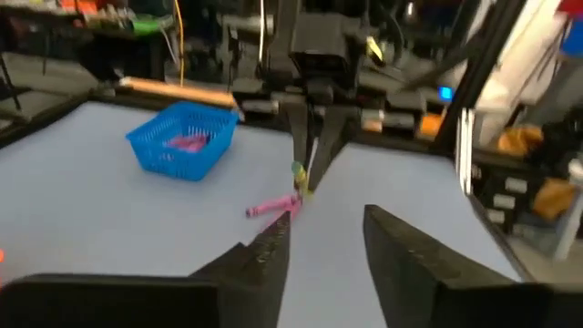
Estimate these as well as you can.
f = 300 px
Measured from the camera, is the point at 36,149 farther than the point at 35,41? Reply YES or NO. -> NO
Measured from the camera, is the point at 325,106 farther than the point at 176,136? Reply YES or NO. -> NO
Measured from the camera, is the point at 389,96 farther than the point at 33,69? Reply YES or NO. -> NO
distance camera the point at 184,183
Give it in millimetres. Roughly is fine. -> Depth: 419mm.
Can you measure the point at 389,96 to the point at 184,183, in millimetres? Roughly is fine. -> approx 303mm
